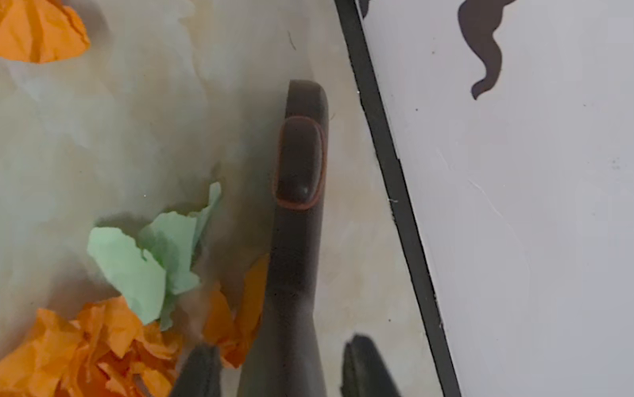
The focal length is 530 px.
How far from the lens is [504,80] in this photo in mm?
321

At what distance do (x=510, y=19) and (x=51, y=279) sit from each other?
0.843 ft

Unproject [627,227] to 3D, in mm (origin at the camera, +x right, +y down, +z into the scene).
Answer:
(179, 12, 337)

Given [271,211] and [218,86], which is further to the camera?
[271,211]

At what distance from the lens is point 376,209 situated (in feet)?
1.135

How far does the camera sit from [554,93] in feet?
1.015

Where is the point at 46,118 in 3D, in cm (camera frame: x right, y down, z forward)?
(-9.8, -2.7, 18.7)

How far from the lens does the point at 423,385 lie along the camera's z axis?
1.371ft

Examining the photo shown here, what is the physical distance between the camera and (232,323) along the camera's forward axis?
254 mm

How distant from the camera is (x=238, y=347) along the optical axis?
0.818 feet

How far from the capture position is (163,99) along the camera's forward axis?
0.220m

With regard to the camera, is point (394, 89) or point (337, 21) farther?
point (394, 89)

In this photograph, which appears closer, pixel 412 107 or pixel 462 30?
pixel 462 30

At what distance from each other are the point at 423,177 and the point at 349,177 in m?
0.094

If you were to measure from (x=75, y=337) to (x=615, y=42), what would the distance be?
27.5cm

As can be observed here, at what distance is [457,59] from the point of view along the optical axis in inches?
12.86

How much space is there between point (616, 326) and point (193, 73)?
31.8 cm

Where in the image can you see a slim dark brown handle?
(299,164)
